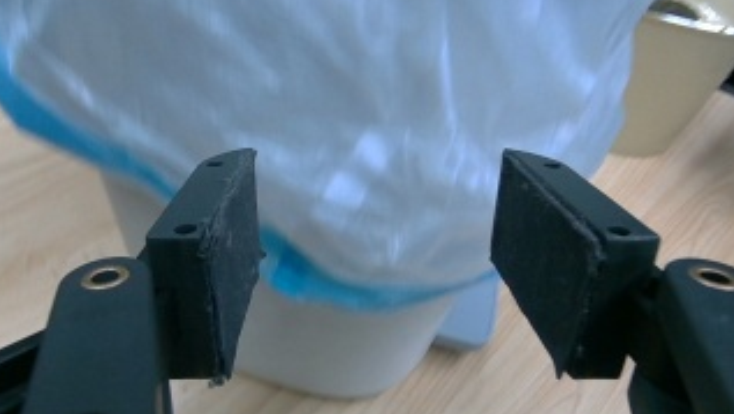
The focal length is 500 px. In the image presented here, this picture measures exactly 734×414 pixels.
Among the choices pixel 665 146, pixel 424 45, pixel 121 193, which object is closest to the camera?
pixel 424 45

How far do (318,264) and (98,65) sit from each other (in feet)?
0.260

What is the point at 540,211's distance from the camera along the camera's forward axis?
0.303 ft

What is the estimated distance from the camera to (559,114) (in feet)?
0.394

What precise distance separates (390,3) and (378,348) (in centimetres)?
17.4

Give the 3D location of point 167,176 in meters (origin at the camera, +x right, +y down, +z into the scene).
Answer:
(-0.059, -0.009, 0.146)

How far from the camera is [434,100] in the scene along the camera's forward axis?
116 mm

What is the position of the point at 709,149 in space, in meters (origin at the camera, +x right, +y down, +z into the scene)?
(0.340, -0.058, 0.513)

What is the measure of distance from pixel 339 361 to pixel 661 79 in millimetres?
363

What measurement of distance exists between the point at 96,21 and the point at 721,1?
21.40 inches

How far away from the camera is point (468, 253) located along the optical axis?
140 mm

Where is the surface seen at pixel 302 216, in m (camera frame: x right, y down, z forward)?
(-0.017, 0.002, 0.132)

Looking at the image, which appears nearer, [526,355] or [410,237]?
[410,237]

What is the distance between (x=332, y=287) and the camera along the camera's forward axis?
0.518ft

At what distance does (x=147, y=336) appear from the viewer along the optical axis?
61 millimetres

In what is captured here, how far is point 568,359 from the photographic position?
85 mm

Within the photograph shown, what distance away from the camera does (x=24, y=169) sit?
0.362m

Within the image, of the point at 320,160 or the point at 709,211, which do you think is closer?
the point at 320,160

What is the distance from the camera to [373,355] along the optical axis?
0.245m

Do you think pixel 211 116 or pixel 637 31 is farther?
pixel 637 31

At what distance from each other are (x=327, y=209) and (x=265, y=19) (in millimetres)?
48

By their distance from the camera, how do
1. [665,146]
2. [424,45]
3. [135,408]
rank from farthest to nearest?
1. [665,146]
2. [424,45]
3. [135,408]

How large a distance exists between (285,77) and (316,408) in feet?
0.693
